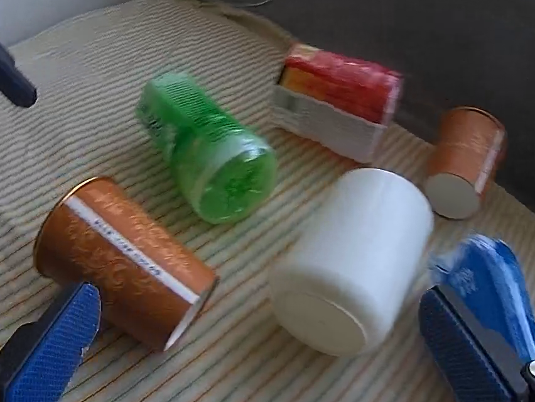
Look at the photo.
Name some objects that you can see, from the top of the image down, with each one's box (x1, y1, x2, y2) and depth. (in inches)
- red and white box: [272, 44, 402, 164]; 11.3 in
- green plastic bottle: [136, 72, 277, 224]; 9.1 in
- brown paper cup: [424, 107, 507, 220]; 11.1 in
- white plastic bottle: [269, 168, 434, 356]; 6.8 in
- brown paper cup: [33, 177, 217, 351]; 6.7 in

